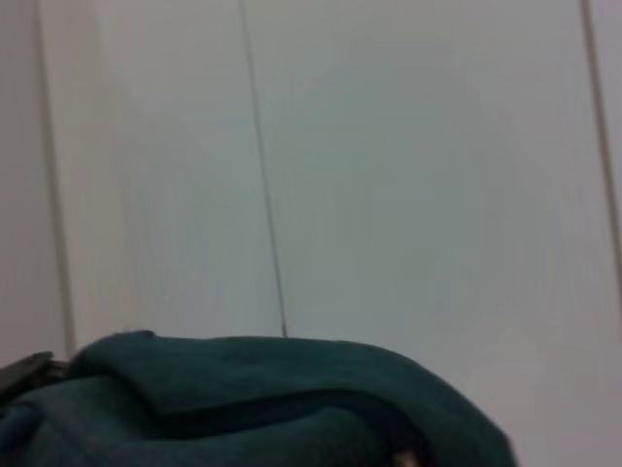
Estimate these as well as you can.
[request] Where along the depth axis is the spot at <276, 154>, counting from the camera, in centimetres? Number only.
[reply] 68.5
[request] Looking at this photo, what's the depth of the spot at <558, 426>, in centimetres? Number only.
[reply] 46.2
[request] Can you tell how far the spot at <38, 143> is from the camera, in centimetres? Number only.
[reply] 127.4
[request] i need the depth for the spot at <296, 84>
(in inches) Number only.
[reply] 25.6
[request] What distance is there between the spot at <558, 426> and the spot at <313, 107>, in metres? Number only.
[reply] 0.385
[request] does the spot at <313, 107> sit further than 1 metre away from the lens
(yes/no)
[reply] No.
